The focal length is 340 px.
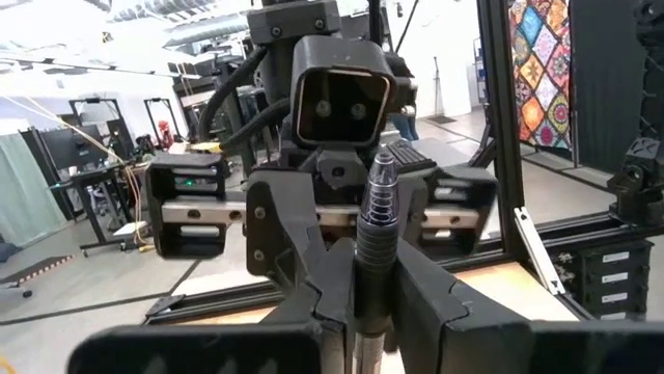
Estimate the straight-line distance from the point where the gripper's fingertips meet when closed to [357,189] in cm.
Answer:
7.8

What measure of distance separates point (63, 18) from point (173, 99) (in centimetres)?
157.8

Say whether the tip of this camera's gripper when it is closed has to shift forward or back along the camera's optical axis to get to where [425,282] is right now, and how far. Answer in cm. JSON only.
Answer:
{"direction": "back", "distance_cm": 3.7}

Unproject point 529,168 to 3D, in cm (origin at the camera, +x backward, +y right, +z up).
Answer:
(-371.6, 217.0, 24.0)

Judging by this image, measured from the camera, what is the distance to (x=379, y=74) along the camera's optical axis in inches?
6.43

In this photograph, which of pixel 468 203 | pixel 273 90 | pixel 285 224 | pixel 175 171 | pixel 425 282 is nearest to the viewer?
pixel 425 282

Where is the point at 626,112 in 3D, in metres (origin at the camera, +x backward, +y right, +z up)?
(-2.769, 2.429, 0.647)

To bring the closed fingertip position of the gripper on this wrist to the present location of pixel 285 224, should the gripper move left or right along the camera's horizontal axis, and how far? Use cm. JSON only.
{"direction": "left", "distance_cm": 3.1}

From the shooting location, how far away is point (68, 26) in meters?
4.36

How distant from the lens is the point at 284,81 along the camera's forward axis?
0.23 m

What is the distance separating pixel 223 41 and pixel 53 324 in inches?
171.71

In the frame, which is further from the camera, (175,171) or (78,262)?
(78,262)

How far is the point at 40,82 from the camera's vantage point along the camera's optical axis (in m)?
4.62

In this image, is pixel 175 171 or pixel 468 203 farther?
pixel 468 203

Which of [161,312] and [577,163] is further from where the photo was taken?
[577,163]

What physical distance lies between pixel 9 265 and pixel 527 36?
6.59m

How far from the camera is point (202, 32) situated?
5.05 metres

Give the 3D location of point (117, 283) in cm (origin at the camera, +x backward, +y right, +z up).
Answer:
(-312.1, -203.6, -86.8)

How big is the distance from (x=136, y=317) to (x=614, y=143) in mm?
4205

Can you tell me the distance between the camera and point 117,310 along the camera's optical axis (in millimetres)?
2632

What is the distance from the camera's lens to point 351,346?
75 mm

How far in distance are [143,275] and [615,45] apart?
4604 millimetres

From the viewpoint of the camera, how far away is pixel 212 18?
496.1 cm

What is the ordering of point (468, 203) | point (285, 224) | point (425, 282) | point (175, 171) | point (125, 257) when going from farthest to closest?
point (125, 257) → point (468, 203) → point (175, 171) → point (285, 224) → point (425, 282)

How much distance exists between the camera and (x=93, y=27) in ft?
14.86

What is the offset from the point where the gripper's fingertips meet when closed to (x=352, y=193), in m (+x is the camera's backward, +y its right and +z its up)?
(-0.075, -0.001, 0.017)

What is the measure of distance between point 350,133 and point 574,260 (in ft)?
2.11
